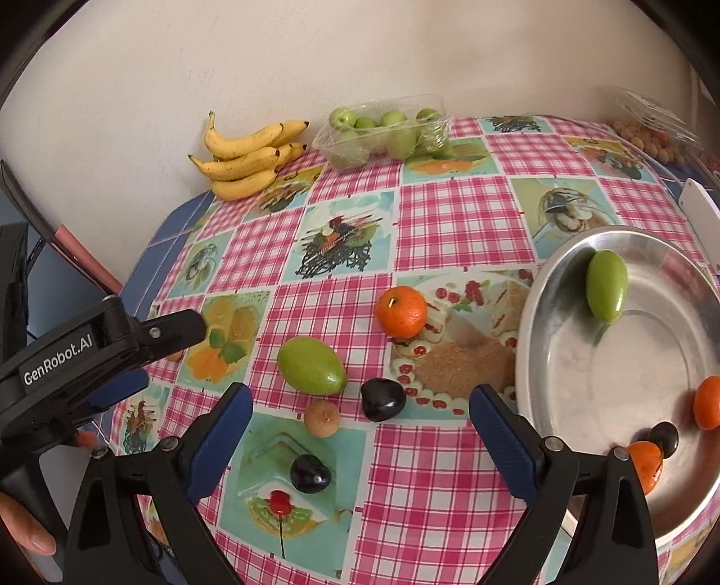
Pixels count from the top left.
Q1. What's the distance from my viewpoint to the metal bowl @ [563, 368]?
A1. The metal bowl @ [563, 368] is at a depth of 141 millimetres.

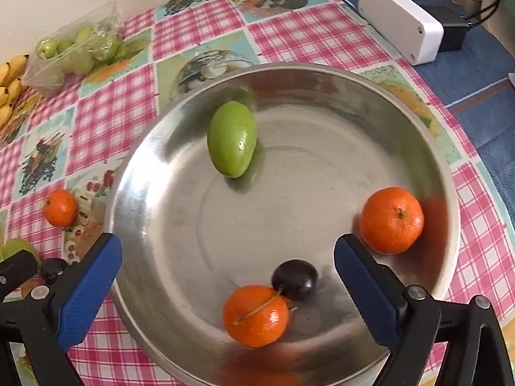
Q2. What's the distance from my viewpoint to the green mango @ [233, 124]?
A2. The green mango @ [233, 124] is at a depth of 186 millimetres.

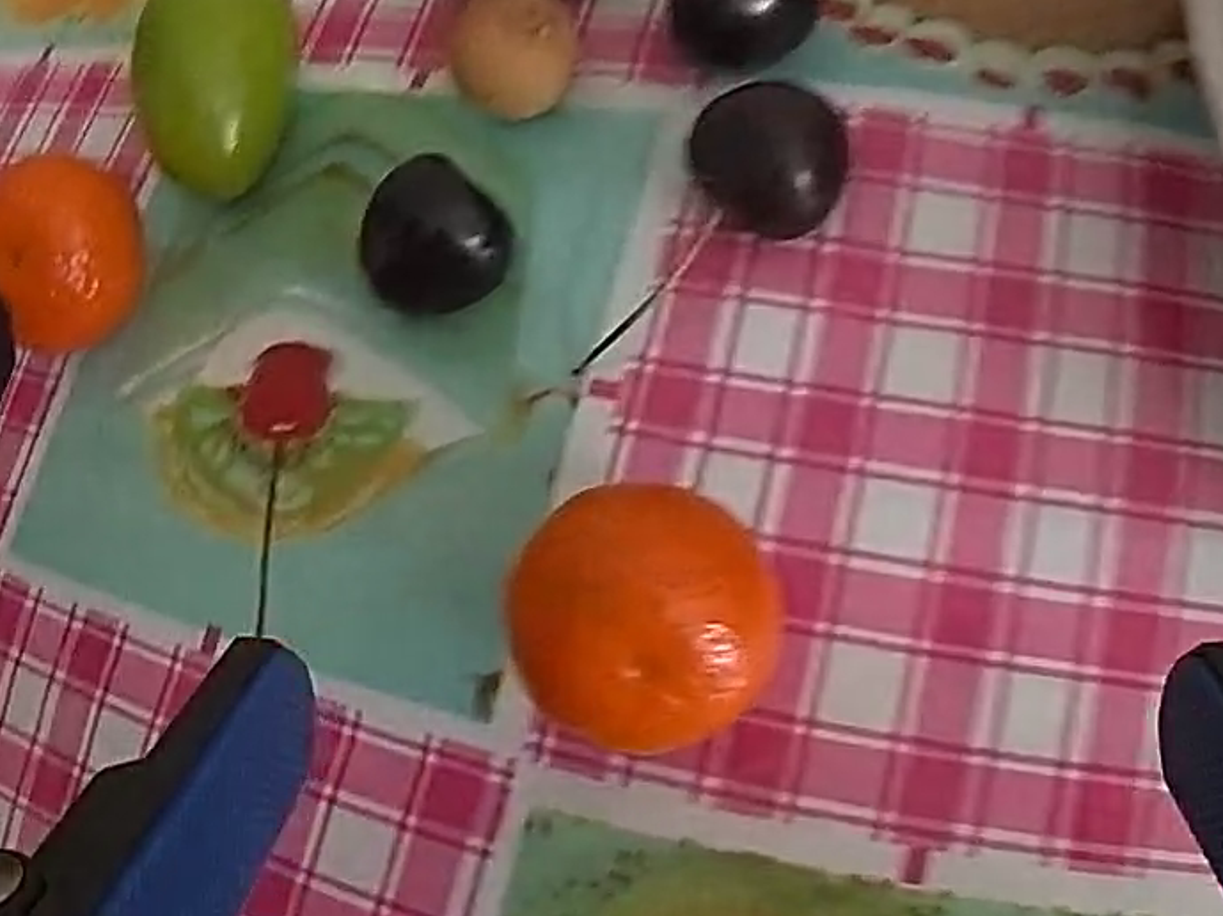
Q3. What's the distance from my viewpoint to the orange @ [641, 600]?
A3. The orange @ [641, 600] is at a depth of 132 millimetres.

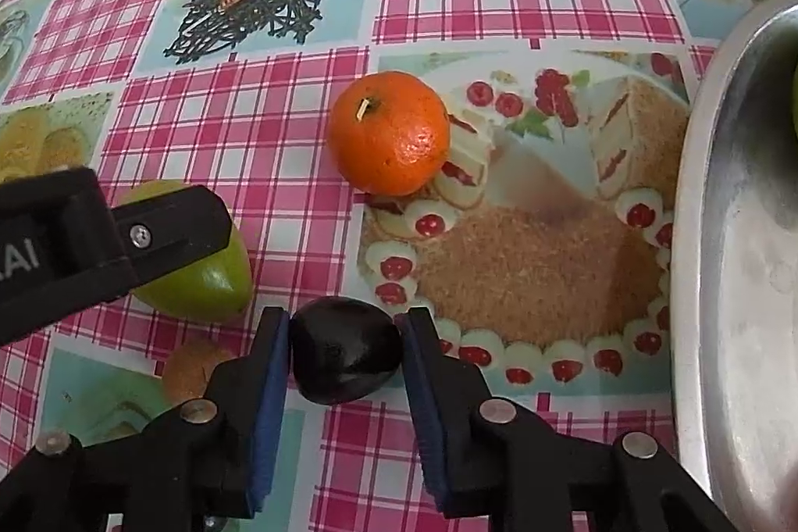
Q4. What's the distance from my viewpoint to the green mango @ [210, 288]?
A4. The green mango @ [210, 288] is at a depth of 127 millimetres.

